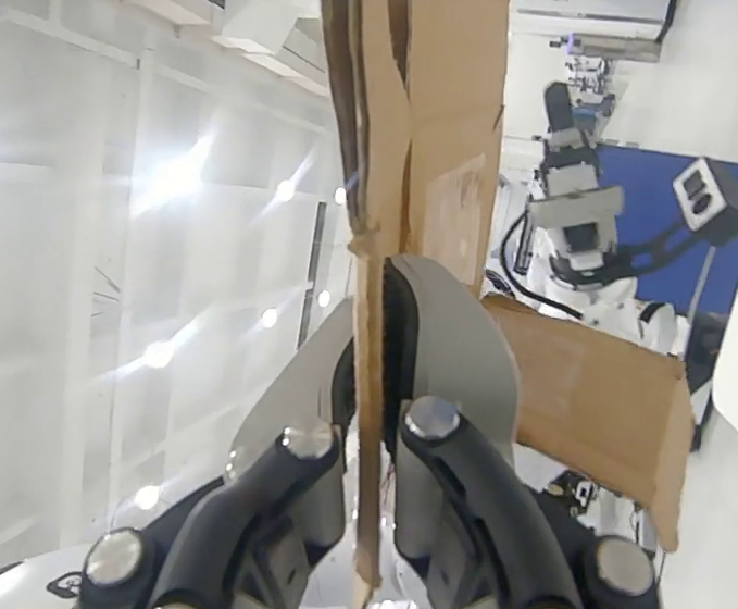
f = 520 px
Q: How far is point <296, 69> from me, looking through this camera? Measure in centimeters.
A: About 575 centimeters.
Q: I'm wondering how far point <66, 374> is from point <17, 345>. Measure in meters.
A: Straight line: 0.55 meters.
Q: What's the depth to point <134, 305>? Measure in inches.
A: 206 inches.
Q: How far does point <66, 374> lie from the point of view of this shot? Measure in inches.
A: Close to 195 inches.
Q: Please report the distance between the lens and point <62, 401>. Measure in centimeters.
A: About 497 centimeters.
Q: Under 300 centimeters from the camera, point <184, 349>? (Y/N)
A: N
